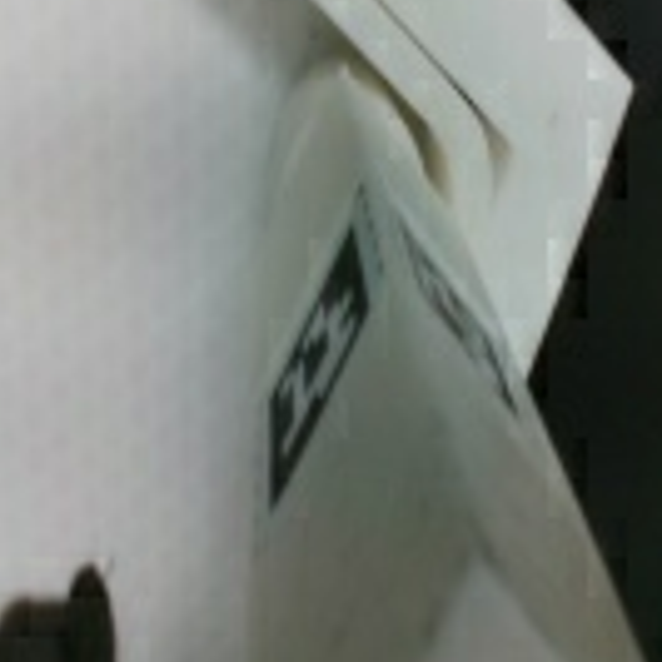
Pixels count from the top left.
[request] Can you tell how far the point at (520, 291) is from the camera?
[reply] approx. 17.4 cm
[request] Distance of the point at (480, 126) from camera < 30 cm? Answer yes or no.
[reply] yes
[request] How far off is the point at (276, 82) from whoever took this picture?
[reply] approx. 18.3 cm
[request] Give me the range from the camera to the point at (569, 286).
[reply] approx. 20.4 cm
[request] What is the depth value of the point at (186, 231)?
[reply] approx. 18.9 cm
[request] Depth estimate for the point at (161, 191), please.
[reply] approx. 18.6 cm
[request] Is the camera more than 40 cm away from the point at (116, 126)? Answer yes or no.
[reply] no
